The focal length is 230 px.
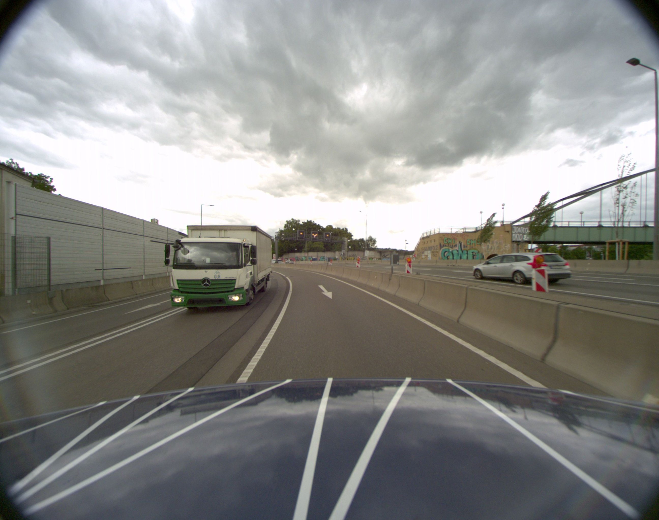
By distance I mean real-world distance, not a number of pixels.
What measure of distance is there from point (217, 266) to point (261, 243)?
2.25 m

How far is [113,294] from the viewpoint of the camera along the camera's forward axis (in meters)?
11.8

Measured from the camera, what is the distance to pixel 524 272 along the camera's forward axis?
10.4 meters

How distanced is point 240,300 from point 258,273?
6.42ft

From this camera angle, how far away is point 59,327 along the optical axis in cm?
708

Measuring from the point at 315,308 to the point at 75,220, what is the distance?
41.6ft

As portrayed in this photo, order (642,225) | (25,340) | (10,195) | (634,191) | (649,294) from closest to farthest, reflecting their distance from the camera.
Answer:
(25,340)
(649,294)
(10,195)
(634,191)
(642,225)

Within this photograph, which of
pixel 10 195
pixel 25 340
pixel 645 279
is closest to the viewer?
pixel 25 340

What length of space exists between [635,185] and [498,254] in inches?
732

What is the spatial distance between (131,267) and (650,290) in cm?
2591

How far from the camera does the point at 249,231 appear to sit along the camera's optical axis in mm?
9032

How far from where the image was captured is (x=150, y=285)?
14993mm

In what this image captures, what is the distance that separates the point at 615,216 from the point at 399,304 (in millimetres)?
17896

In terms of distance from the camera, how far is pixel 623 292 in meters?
8.49

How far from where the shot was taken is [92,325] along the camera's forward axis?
23.8ft

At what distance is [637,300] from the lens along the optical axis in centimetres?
725

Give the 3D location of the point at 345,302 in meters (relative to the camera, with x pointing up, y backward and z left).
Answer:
(-1.54, -9.00, -0.59)

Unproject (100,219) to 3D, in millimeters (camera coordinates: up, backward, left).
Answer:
(2340, -12599, 12526)

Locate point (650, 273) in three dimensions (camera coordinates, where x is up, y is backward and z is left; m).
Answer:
(-0.55, -12.11, -16.73)

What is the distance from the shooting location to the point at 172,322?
7084 millimetres

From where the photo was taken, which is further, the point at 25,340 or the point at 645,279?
the point at 645,279

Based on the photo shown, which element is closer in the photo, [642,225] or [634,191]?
[634,191]

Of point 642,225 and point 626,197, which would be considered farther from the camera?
point 642,225
